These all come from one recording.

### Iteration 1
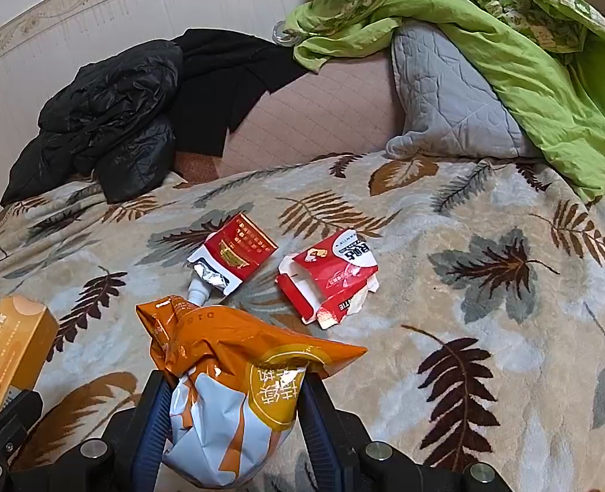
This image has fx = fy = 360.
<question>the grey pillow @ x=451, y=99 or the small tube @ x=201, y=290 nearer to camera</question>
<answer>The small tube is nearer the lens.</answer>

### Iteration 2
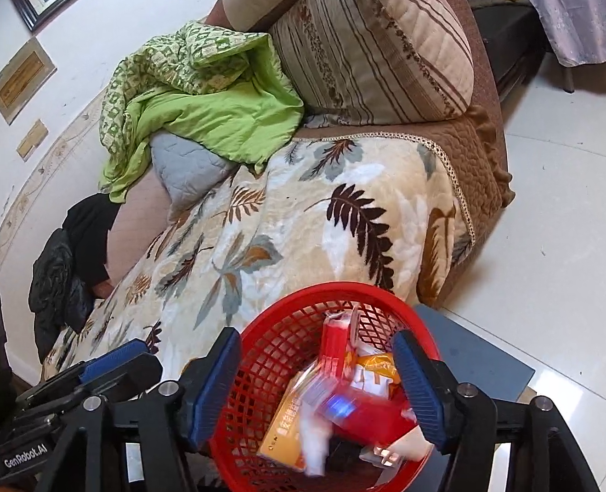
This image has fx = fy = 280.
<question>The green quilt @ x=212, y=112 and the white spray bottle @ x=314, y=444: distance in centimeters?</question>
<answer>They're about 77.7 centimeters apart.</answer>
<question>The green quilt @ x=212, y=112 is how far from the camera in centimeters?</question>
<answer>69.1 centimeters or so.</answer>
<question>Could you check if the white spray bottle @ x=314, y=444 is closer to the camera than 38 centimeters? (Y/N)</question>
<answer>Y</answer>
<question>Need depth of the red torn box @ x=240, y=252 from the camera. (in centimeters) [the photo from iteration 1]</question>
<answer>That's 36.1 centimeters.</answer>
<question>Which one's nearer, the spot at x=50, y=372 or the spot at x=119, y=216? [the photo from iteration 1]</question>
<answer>The spot at x=50, y=372.</answer>
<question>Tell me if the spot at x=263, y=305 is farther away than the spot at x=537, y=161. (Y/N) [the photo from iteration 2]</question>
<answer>N</answer>
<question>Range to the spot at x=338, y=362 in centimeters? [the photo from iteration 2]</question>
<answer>I'd estimate 23.6 centimeters.</answer>
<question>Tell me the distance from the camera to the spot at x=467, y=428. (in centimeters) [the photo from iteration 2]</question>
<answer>The spot at x=467, y=428 sits about 5.7 centimeters away.</answer>
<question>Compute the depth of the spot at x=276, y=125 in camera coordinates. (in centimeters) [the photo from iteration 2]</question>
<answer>I'd estimate 67.3 centimeters.</answer>
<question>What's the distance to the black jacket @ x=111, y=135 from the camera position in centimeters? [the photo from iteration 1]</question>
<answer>60.6 centimeters from the camera.</answer>
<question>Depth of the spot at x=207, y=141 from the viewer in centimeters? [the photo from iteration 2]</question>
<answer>Close to 71.7 centimeters.</answer>
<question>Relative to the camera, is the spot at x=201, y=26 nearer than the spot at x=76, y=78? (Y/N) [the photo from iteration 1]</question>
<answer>N</answer>
